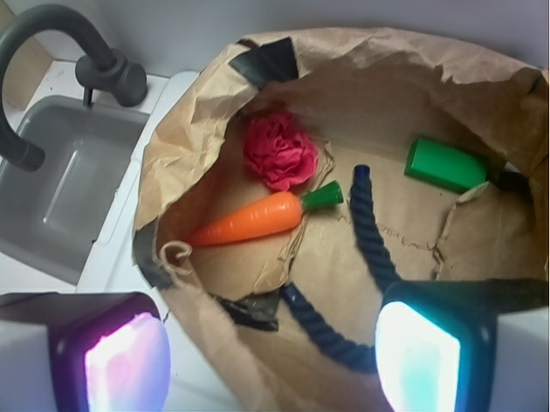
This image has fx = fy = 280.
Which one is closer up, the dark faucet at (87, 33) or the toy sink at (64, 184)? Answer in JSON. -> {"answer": "dark faucet"}
